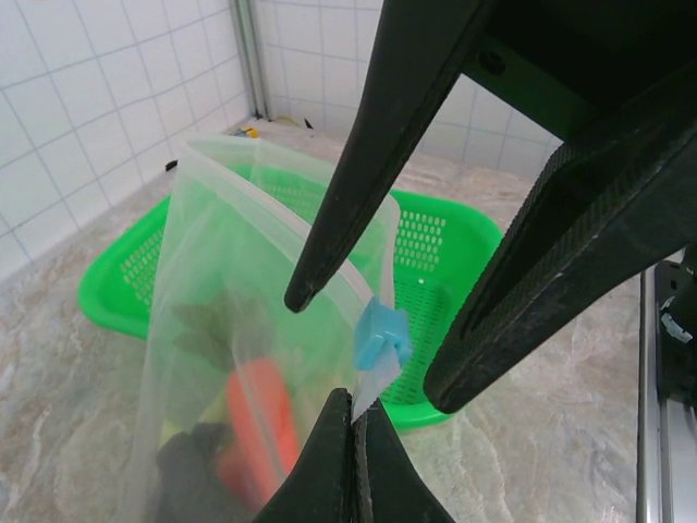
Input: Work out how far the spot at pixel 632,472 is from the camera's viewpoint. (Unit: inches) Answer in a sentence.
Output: The spot at pixel 632,472 sits 13.8 in from the camera.
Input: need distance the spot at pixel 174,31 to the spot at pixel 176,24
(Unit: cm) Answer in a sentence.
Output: The segment joining the spot at pixel 174,31 and the spot at pixel 176,24 has a length of 1.1 cm.
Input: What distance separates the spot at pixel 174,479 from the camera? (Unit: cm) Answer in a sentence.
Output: The distance between the lens and the spot at pixel 174,479 is 36.2 cm.
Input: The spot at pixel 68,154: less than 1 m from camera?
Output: yes
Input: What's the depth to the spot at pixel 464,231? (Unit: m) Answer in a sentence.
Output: Measured from the camera, the spot at pixel 464,231 is 0.457 m away.
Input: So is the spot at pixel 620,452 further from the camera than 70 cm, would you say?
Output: no
